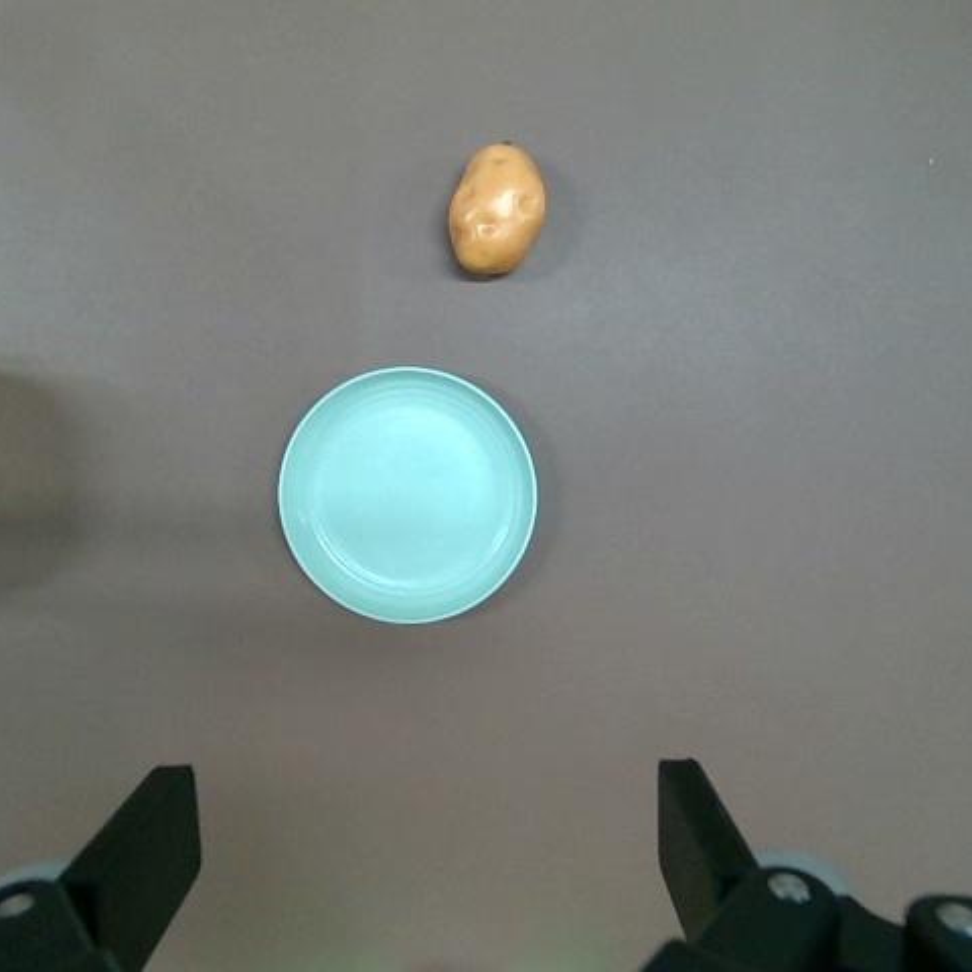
Judged by actual dimensions rather than image size, the smaller of the potato and the green plate @ column 410, row 497 is the potato.
The way the green plate @ column 410, row 497 must go, vertically in the frame, to land at the potato is up.
